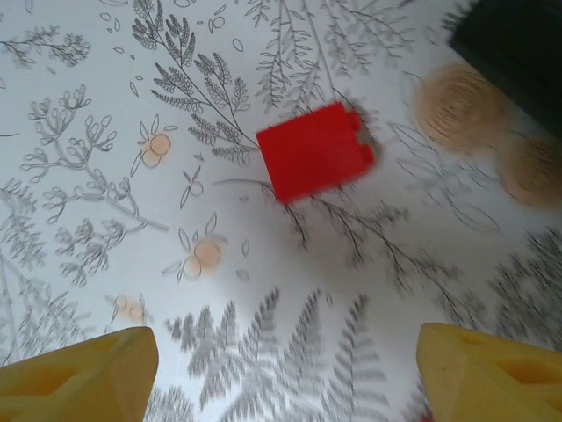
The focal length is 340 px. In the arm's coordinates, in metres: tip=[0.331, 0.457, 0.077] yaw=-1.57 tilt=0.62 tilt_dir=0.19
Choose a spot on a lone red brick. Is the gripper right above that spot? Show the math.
Lone red brick: pixel (314, 163)
Spot straight below the gripper: (303, 314)
Offset right in the picture ≈ 0.008 m
Offset up in the picture ≈ 0.061 m
Picture right, in the arm's axes = (cos(yaw), sin(yaw)) = (cos(-1.57), sin(-1.57)) = (0.001, -1.000)
Picture up, in the arm's axes = (-sin(yaw), cos(yaw)) = (1.000, 0.001)
Move = offset right * picture right + offset up * picture up = 0.008 * (0.001, -1.000) + 0.061 * (1.000, 0.001) = (0.061, -0.008) m
New position = tip + move = (0.331, 0.457) + (0.061, -0.008) = (0.392, 0.449) m
Distance to move = sqrt(0.061^2 + (-0.008)^2) = 0.062 m
Lined up (within 0.02 m)? 0.062 >= 0.02, so no
